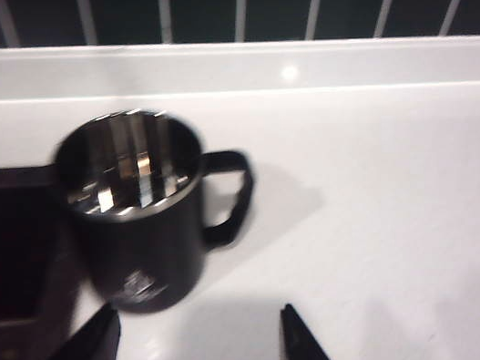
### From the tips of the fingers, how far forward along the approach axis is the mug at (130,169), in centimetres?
That'd be 17.2cm.

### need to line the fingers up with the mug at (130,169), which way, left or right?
Easy: left.

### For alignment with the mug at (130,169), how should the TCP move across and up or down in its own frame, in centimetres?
Shift 6.9cm to the left and 7.2cm down.

